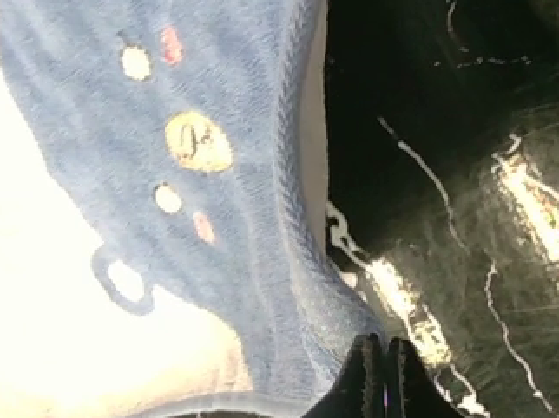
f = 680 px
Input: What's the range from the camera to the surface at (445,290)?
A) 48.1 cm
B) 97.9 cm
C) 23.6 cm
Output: C)
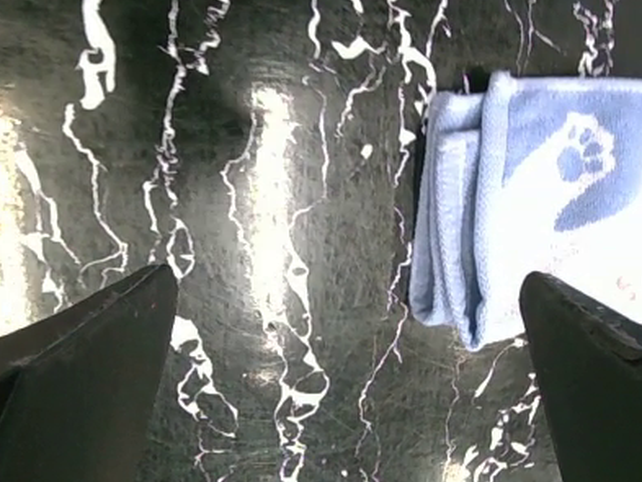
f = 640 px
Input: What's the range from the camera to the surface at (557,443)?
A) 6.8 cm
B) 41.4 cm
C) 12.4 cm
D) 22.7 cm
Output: C)
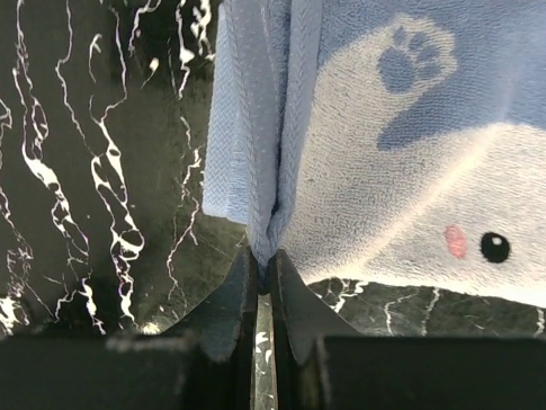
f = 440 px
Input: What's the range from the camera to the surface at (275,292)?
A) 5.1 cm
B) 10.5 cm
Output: B)
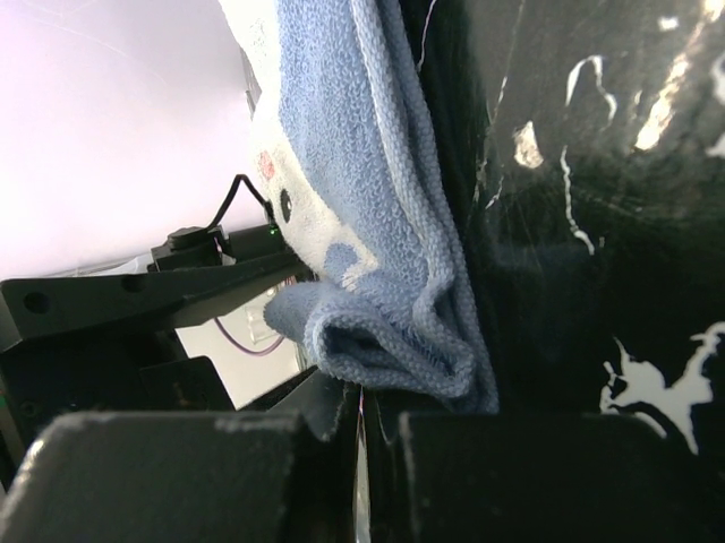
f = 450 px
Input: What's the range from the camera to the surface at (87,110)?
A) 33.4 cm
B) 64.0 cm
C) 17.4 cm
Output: B)
